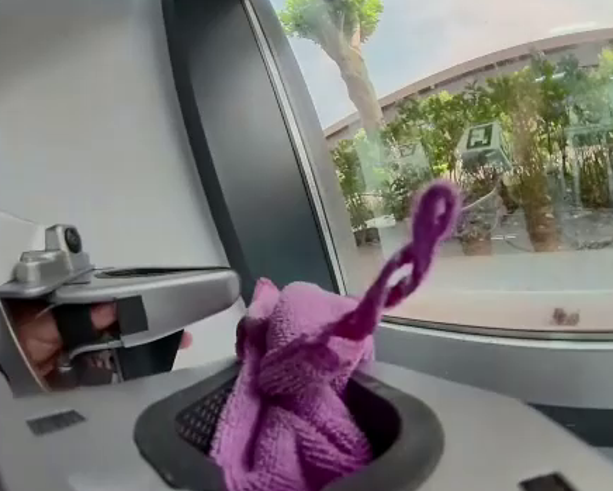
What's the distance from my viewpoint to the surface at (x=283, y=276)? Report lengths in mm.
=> It's about 234mm away.
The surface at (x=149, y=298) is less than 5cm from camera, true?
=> no
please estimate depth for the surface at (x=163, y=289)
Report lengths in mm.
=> Its depth is about 94mm.
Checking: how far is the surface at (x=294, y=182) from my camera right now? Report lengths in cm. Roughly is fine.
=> That's 25cm.
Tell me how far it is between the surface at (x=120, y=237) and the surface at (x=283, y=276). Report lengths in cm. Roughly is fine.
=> My estimate is 18cm.
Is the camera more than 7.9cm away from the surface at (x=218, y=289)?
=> yes
